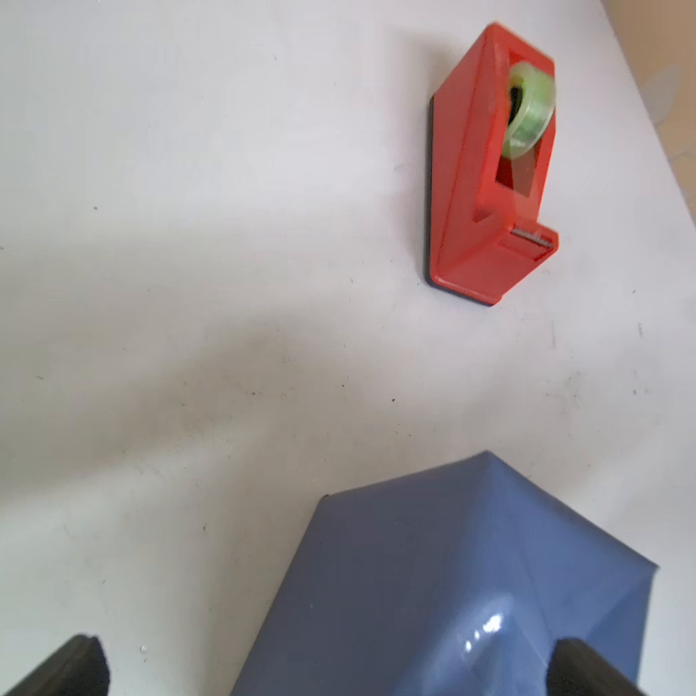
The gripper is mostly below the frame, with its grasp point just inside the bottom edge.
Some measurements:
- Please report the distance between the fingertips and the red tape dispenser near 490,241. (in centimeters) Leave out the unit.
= 25.0
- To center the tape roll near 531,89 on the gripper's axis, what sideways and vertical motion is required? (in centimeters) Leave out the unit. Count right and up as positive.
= [+12.8, +12.6]
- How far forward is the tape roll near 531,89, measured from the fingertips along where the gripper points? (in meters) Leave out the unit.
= 0.266
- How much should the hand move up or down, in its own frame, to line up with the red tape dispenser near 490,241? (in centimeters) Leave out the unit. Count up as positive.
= +4.9
